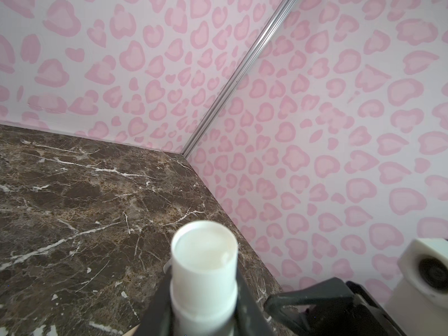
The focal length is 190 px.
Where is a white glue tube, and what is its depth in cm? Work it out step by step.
Location: (204, 242)
Endpoints: (172, 278), (235, 278)
Span in the image = 235 − 172 = 63 px
Physical span ≈ 2.2 cm
Distance from the camera = focal length × physical span / span in the image = 190 × 2.2 / 63 = 6.6 cm
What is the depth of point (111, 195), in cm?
44.2
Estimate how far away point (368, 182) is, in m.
0.553
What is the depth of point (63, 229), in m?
0.325
